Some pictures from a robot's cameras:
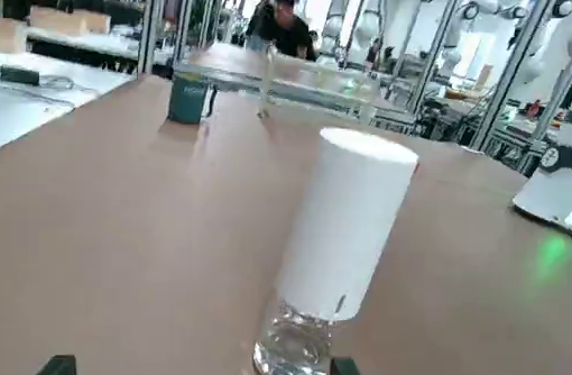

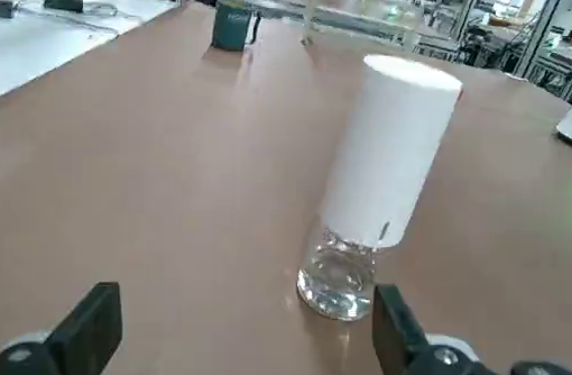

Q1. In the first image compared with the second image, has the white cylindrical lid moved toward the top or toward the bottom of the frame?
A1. Toward the bottom

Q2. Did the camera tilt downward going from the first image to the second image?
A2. Yes

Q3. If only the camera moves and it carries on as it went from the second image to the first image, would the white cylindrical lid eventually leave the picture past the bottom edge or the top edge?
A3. The bottom edge

